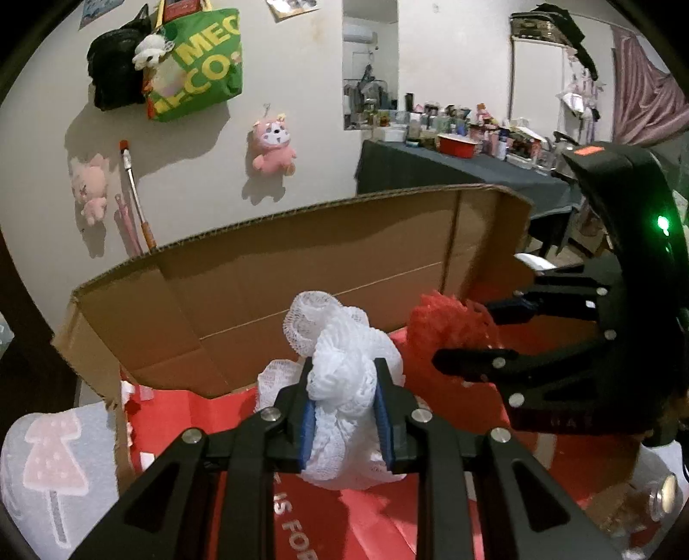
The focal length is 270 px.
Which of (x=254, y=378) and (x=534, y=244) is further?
(x=534, y=244)

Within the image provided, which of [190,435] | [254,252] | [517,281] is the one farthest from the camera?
[517,281]

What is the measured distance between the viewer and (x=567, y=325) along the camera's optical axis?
178 millimetres

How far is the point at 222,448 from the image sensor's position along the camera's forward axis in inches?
2.52

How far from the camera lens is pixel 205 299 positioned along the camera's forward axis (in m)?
0.14

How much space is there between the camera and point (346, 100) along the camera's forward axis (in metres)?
0.91

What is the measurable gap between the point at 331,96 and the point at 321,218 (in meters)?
1.08

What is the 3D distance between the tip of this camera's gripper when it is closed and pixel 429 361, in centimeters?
6.8

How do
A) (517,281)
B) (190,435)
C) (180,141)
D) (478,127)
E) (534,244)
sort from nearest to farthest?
(190,435), (517,281), (180,141), (478,127), (534,244)

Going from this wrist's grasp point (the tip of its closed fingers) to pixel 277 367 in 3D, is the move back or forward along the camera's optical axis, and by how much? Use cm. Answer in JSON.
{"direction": "back", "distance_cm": 2.0}

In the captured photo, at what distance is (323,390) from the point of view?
0.279 ft

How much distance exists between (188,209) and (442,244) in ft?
3.42

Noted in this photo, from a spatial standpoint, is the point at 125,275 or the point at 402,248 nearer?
the point at 125,275

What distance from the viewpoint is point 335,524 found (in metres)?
0.12

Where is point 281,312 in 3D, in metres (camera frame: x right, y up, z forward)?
(-0.043, -0.010, 0.176)

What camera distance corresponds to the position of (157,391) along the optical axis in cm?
15.7

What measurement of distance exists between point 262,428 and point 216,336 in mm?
111

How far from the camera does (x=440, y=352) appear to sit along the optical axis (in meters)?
0.16

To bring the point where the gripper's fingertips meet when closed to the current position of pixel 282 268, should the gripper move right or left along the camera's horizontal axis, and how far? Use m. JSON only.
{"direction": "left", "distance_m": 0.038}

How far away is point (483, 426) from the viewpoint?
174mm

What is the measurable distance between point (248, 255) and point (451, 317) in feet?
0.43

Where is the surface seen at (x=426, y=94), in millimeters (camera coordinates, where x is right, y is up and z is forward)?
(418, 1051, 1015)

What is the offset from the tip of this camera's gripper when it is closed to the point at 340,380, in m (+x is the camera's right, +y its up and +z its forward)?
(-0.001, 0.007, -0.042)

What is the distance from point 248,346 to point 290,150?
95.3 cm

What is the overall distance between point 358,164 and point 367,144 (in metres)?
0.12

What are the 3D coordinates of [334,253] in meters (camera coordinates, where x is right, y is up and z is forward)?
(-0.007, 0.029, 0.167)
